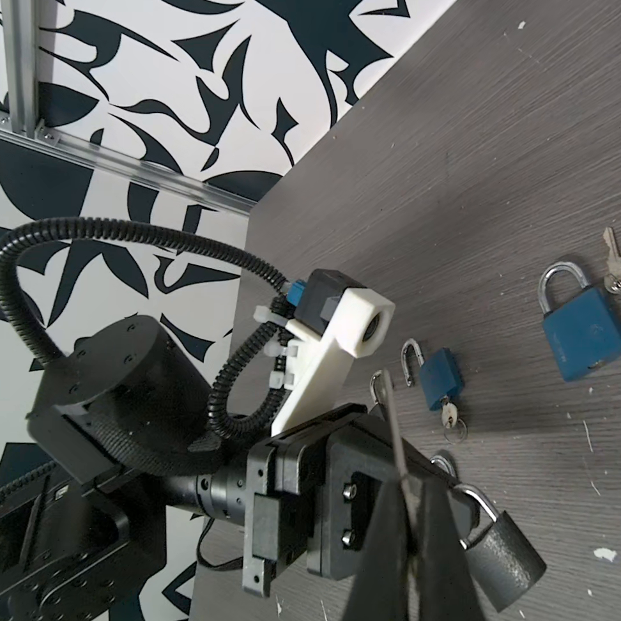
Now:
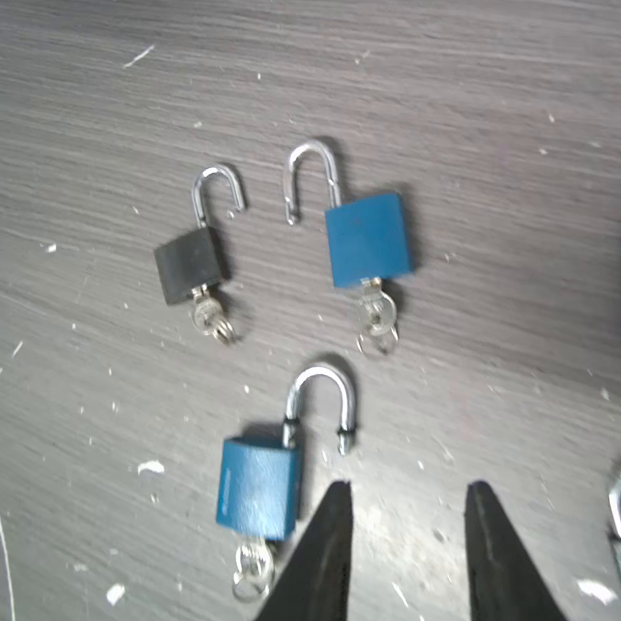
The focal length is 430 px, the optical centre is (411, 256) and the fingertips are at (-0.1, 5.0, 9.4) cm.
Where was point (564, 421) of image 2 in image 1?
[554, 442]
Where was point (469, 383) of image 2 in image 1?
[503, 439]
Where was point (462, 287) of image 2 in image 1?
[487, 384]
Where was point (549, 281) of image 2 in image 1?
[524, 361]
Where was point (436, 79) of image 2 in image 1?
[450, 282]
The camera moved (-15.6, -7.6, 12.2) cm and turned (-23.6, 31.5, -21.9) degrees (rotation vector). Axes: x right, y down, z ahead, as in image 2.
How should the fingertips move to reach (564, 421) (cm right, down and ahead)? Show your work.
Match in image 1: (554, 442)
Lens distortion: small
Without the rotation = (554, 442) rotated by (23.6, -31.5, 21.9) degrees = (271, 246)
Disparity in x = 271 − 564 = -293 px
Pixels from centre = 271 − 411 = -140 px
Depth = (focal length × move right − pixels from centre × move ahead) ÷ disparity = (430 × (-15.6) − (-140) × 12.2) ÷ (-293) = (-6708 − (-1708)) ÷ (-293) = -5000 ÷ (-293) = 17.1 cm
Right of the camera ≈ 6.1 cm
Down from the camera ≈ 6.1 cm
Offset = (right, down, depth) − fingertips = (6.1, 6.1, 17.1) − (-0.1, 5.0, 9.4) = (6.2, 1.1, 7.7) cm
Between the fingers? no
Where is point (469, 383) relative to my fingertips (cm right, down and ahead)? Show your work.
Match in image 1: (503, 439)
Lens distortion: small
Without the rotation = (503, 439) rotated by (23.6, -31.5, 21.9) degrees = (223, 231)
Disparity in x = 223 − 469 = -246 px
Pixels from centre = 223 − 411 = -188 px
Depth = (focal length × move right − pixels from centre × move ahead) ÷ disparity = (430 × (-15.6) − (-188) × 12.2) ÷ (-246) = (-6708 − (-2293.6)) ÷ (-246) = -4414.4 ÷ (-246) = 17.9 cm
Right of the camera ≈ 2.4 cm
Down from the camera ≈ 5.0 cm
Offset = (right, down, depth) − fingertips = (2.4, 5.0, 17.9) − (-0.1, 5.0, 9.4) = (2.5, 0.0, 8.5) cm
Between the fingers? no
